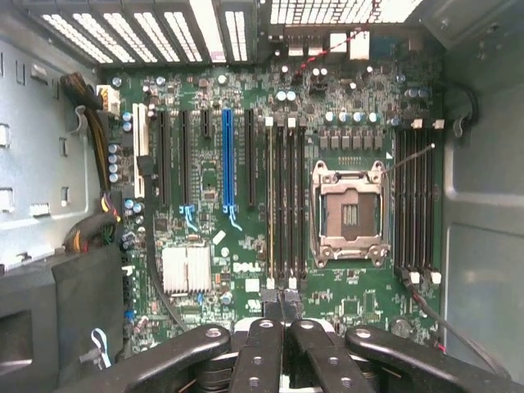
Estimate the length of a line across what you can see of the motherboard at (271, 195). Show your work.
Real span ≈ 30.7 cm
Edges: (123, 199), (440, 192)
Span in the image = √((440 − 123)² + (199 − 192)²) = 317 px
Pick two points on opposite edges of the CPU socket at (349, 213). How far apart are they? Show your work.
Real span ≈ 8.5 cm
Edges: (349, 171), (350, 259)
Span in the image = √((350 − 349)² + (259 − 171)²) = 88 px
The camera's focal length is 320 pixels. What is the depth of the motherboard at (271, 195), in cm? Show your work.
Depth = focal length × real span ÷ span in the image = 320 × 30.7 ÷ 317 = 31.0 cm
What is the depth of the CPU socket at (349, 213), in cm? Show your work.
Depth = focal length × real span ÷ span in the image = 320 × 8.5 ÷ 88 = 30.9 cm
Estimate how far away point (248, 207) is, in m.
0.314
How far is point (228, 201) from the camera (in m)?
0.307
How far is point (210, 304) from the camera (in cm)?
31.7
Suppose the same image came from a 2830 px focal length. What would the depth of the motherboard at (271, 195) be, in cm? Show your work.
Depth = focal length × real span ÷ span in the image = 2830 × 30.7 ÷ 317 = 274.1 cm
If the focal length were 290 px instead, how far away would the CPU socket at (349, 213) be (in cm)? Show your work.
Depth = focal length × real span ÷ span in the image = 290 × 8.5 ÷ 88 = 28.0 cm
